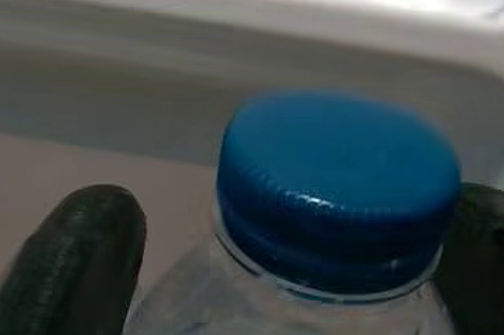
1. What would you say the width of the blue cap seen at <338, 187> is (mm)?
29 mm.
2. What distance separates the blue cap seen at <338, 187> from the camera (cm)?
6.5 cm.
